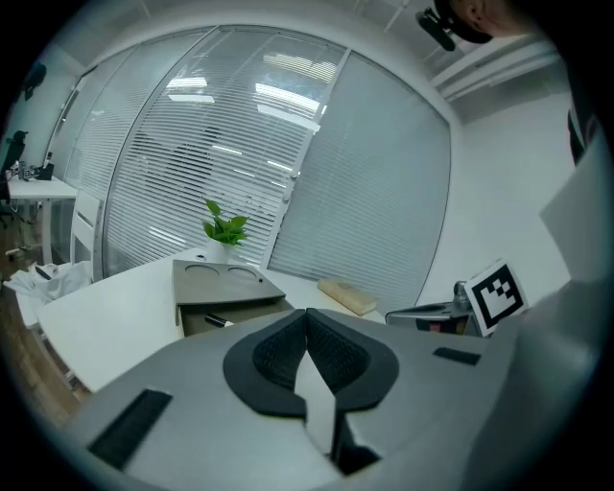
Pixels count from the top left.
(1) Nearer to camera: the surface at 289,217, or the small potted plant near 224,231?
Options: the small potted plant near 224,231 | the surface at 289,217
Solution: the small potted plant near 224,231
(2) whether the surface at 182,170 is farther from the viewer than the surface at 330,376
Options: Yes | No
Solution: Yes
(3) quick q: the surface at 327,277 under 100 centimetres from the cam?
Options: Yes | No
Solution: Yes
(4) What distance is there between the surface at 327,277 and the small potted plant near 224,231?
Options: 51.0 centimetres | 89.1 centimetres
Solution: 51.0 centimetres
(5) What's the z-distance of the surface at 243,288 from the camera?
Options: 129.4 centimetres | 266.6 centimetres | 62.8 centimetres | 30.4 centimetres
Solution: 30.4 centimetres
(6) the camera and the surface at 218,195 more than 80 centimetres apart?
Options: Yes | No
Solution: No
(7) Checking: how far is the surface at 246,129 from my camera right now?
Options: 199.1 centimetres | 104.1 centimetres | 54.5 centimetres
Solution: 54.5 centimetres
